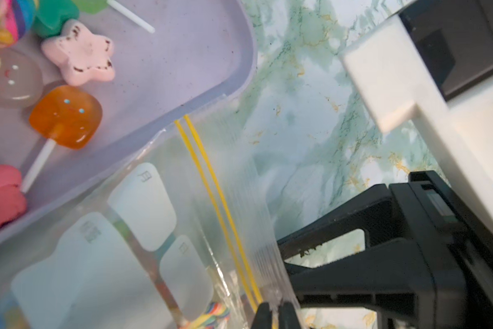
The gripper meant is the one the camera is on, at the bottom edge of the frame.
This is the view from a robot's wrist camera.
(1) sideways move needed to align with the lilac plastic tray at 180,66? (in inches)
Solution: 1.9in to the left
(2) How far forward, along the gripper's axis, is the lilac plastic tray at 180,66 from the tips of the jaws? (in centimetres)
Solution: about 9.0cm
